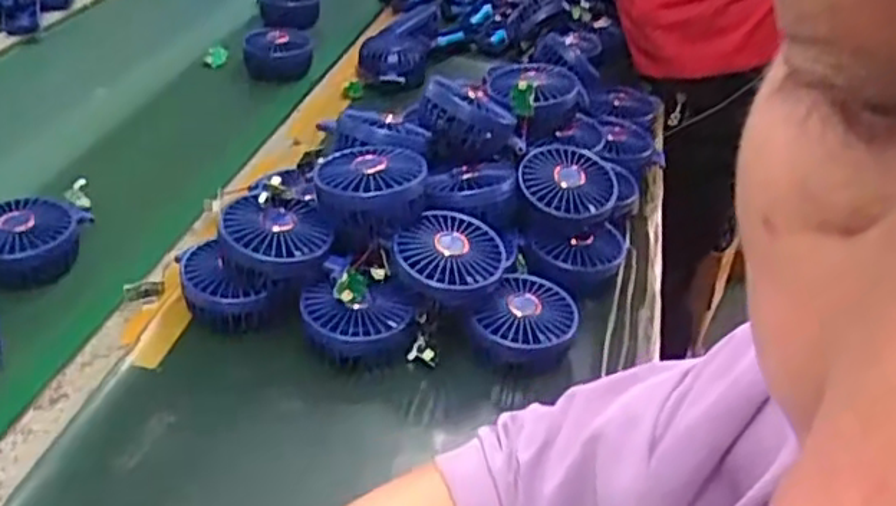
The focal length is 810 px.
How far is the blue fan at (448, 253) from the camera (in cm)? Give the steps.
Edge pixels: (391, 256), (507, 256)
Physical size: about 9.2 cm
Size in the image = 507 - 391 = 116 px
Depth = focal length * physical size / size in the image = 810 * 9.2 / 116 = 64.2 cm
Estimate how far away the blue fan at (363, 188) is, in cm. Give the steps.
Edge pixels: (312, 177), (427, 177)
Physical size: about 9.4 cm
Size in the image = 427 - 312 = 115 px
Depth = focal length * physical size / size in the image = 810 * 9.4 / 115 = 66.2 cm
